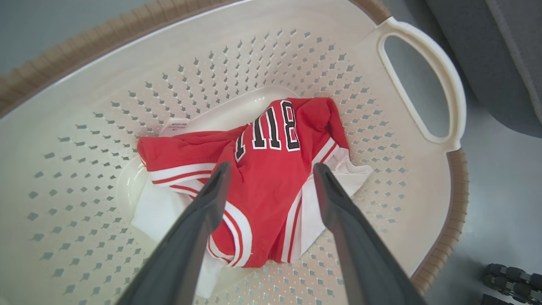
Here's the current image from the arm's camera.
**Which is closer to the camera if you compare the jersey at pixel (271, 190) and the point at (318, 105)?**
jersey at pixel (271, 190)

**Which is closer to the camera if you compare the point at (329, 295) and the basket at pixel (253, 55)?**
point at (329, 295)

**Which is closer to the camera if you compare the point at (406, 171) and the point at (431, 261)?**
point at (431, 261)

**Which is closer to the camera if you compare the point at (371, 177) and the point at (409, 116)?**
point at (409, 116)

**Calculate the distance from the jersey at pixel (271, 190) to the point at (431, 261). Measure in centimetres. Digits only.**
13.1

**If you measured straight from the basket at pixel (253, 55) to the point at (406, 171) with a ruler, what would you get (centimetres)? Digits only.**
19.6

